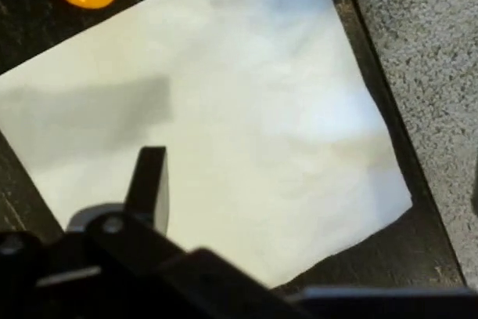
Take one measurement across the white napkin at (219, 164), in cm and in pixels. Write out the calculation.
True span: about 16.3 cm
Endpoints: (136, 5), (281, 283)
Apparent span = sqrt((281 - 136)^2 + (283 - 5)^2) = 314 px
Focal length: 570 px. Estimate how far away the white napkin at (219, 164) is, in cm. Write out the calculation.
Distance from the camera = focal length * true span / apparent span = 570 * 16.3 / 314 = 29.6 cm
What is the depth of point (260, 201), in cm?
29.3
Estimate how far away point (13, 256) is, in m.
0.10
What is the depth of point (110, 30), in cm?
26.0
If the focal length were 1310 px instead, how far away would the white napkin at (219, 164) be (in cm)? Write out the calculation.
Distance from the camera = focal length * true span / apparent span = 1310 * 16.3 / 314 = 68.0 cm
